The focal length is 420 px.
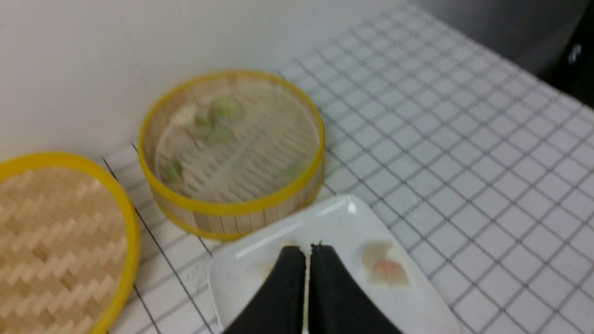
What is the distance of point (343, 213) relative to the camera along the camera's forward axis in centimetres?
56.9

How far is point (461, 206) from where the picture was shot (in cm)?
59.7

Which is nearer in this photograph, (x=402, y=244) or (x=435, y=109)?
(x=402, y=244)

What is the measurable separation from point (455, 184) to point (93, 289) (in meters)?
0.502

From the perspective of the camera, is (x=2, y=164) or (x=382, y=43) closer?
(x=2, y=164)

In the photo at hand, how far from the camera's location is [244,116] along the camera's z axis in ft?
2.142

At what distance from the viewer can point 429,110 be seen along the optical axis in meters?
0.734

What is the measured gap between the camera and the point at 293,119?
2.100 ft

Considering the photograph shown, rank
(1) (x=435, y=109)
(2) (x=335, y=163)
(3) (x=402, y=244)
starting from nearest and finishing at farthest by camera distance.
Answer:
(3) (x=402, y=244) → (2) (x=335, y=163) → (1) (x=435, y=109)

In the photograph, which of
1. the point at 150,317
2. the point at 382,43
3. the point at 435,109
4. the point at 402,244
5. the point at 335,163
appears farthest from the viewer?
the point at 382,43

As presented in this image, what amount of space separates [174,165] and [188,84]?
0.131 meters

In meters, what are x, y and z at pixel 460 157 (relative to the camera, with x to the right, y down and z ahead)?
(0.254, -0.023, 0.661)

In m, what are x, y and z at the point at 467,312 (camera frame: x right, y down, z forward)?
(0.199, 0.165, 0.496)

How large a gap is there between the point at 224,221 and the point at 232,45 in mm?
299

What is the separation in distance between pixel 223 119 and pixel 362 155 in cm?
22.1

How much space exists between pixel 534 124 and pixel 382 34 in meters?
0.350

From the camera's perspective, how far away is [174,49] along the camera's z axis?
59.2 cm

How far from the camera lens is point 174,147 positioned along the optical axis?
59.7 centimetres

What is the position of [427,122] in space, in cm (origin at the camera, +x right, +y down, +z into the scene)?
(21.9, -8.5, 71.3)

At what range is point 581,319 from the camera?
1.613ft

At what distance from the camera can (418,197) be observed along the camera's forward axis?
60.6cm

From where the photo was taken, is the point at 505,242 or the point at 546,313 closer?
the point at 546,313

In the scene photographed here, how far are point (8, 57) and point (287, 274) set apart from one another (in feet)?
1.618
